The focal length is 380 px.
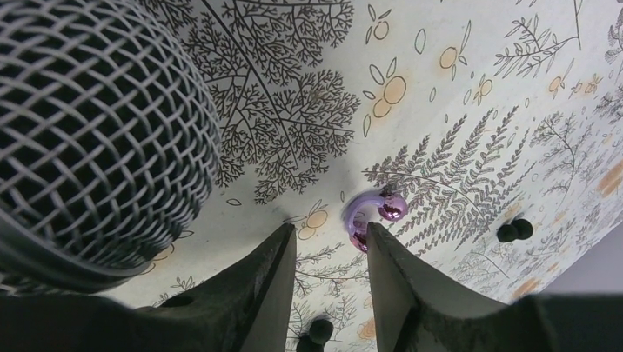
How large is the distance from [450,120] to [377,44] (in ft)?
0.20

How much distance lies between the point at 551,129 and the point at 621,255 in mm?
471

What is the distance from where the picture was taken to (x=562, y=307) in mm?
31

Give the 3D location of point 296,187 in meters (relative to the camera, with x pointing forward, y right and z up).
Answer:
(0.138, -0.005, -0.004)

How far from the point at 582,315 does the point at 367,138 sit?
11.3 cm

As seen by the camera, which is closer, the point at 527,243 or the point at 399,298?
the point at 399,298

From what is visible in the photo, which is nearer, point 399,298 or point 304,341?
point 399,298

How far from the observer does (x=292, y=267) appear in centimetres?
13.3

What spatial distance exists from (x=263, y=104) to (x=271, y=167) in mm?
24

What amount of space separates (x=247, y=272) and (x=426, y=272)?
1.74 inches

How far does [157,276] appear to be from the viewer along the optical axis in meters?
0.13

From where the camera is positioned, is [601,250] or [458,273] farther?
[601,250]

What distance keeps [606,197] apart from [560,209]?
108 mm

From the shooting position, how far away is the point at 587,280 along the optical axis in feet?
1.76

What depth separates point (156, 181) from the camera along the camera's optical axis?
0.179 ft

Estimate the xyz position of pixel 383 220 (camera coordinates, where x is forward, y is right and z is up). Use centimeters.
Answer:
(18.1, 3.5, -2.2)

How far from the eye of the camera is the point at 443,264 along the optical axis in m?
0.26

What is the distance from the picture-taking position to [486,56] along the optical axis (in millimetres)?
144

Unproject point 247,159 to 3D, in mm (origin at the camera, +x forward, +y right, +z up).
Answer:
(119, -20, 5)

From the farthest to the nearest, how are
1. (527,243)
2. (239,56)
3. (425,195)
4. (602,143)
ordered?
(527,243) > (602,143) > (425,195) > (239,56)

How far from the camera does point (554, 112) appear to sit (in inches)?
7.96

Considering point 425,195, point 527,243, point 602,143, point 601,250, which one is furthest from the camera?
point 601,250

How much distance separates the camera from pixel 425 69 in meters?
0.13
